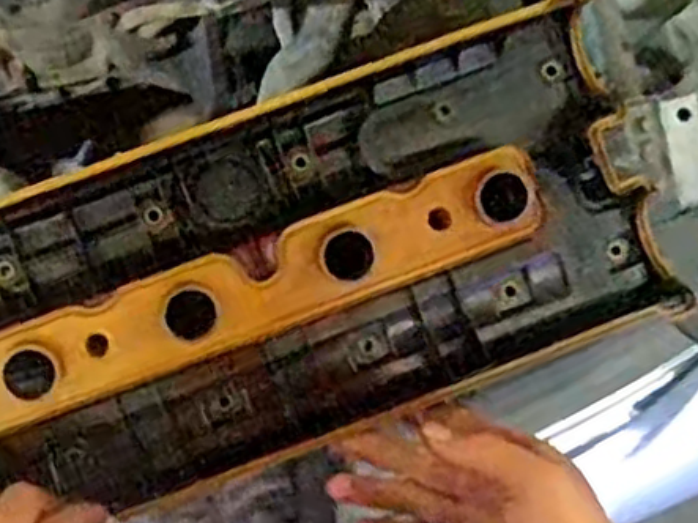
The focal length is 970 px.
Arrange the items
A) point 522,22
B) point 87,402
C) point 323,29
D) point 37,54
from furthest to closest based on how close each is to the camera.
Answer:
point 37,54 > point 323,29 > point 522,22 > point 87,402

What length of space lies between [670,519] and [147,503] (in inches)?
42.40

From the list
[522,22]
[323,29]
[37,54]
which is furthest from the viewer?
[37,54]

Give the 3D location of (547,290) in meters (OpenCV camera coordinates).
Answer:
(0.117, 0.017, 0.606)

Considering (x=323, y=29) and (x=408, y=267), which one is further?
(x=323, y=29)

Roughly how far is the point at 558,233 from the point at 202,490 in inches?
10.51

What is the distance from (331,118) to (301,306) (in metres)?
0.116

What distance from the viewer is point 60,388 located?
522 millimetres

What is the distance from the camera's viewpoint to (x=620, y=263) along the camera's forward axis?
618 millimetres

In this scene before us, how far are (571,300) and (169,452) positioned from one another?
0.259m

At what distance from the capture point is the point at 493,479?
487mm

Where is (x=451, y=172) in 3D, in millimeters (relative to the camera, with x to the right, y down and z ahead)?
(57, -51, 563)

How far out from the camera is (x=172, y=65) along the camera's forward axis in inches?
39.61

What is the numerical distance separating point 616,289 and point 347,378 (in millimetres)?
173

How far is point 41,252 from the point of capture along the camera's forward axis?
572 millimetres

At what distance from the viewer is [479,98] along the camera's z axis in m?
0.600

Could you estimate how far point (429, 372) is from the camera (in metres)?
0.603

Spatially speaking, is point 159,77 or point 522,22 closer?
point 522,22

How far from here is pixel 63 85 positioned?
1.030 meters

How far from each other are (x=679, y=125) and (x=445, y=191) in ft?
0.688

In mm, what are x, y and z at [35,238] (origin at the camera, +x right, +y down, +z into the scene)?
(-188, -14, 566)

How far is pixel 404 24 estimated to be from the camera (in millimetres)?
948
